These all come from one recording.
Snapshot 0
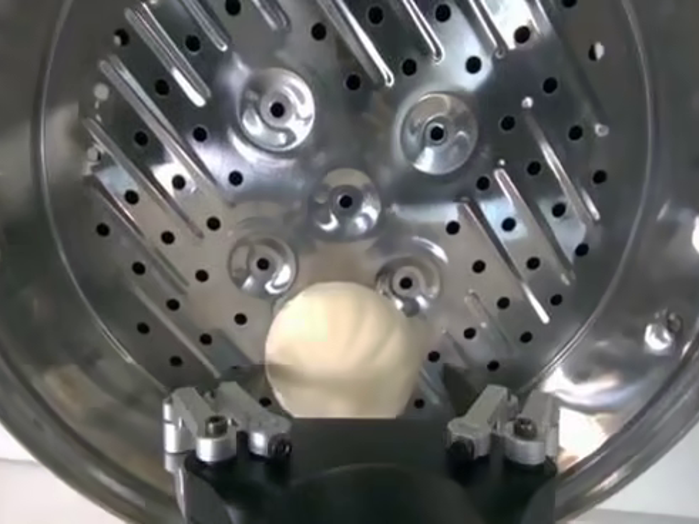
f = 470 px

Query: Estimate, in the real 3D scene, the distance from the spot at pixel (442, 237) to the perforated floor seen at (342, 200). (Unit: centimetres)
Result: 5.2 centimeters
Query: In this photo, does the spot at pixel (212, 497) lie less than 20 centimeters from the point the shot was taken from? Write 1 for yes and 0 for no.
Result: 1
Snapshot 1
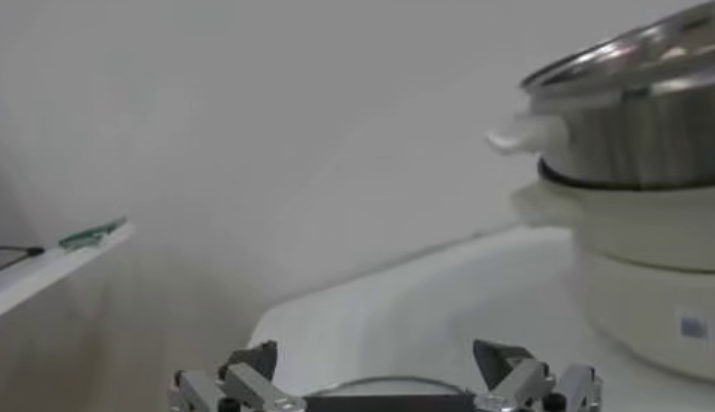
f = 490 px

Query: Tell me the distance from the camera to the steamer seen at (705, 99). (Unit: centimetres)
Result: 25.4 centimeters
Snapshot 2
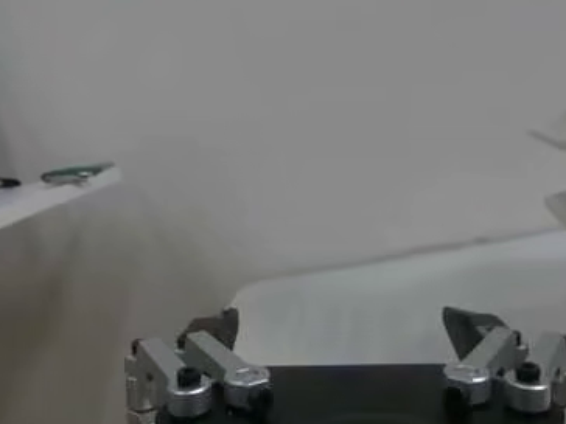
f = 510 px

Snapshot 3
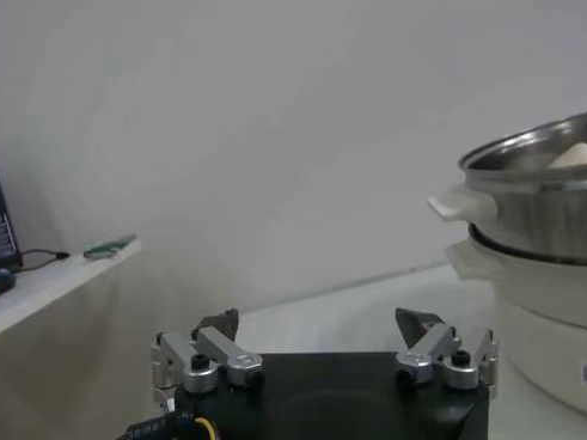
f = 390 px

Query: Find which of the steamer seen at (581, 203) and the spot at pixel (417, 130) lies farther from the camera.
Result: the spot at pixel (417, 130)
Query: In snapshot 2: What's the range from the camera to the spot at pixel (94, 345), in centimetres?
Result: 83.9 centimeters
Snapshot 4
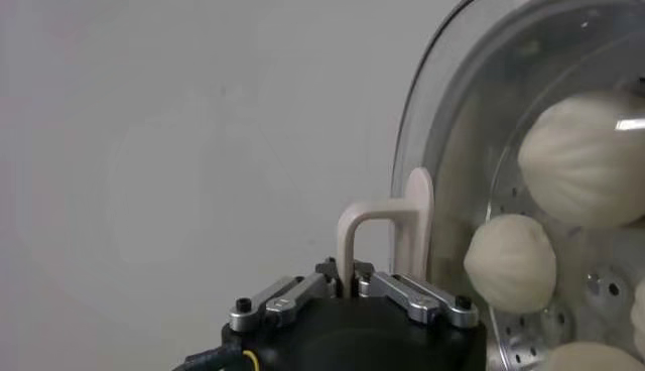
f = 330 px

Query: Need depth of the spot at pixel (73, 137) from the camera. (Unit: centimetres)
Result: 50.2 centimeters
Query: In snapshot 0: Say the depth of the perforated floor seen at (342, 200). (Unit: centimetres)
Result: 22.2 centimeters
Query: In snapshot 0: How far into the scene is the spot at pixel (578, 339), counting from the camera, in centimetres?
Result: 23.9 centimeters
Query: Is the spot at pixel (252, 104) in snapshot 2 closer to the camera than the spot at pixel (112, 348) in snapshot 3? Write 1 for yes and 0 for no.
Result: 1
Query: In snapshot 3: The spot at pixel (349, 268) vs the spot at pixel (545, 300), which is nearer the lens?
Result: the spot at pixel (545, 300)
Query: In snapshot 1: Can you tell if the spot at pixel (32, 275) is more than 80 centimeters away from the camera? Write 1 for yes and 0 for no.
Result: 0
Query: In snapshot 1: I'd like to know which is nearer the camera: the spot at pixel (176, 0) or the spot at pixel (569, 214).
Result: the spot at pixel (569, 214)
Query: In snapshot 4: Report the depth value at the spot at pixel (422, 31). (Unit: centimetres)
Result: 48.6 centimeters
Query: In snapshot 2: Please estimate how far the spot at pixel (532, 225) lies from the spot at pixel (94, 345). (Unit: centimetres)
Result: 68.9 centimeters
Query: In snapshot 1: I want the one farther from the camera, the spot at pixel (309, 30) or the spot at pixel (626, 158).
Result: the spot at pixel (309, 30)
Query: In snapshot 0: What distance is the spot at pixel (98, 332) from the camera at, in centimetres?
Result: 23.1 centimeters
